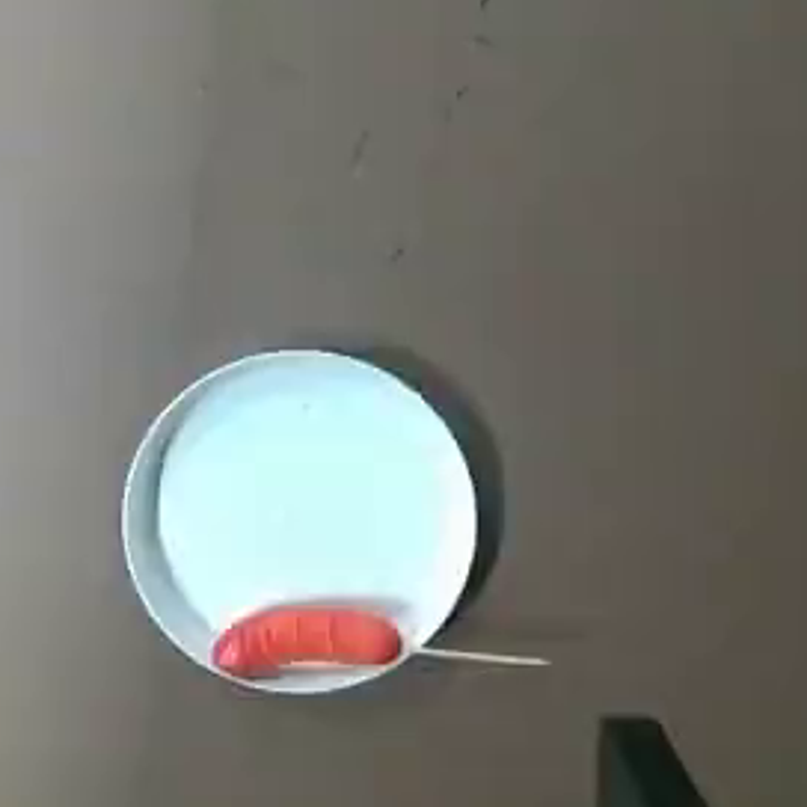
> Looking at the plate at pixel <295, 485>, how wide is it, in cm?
About 18.7 cm across.
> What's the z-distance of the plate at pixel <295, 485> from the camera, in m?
Its depth is about 0.610 m.
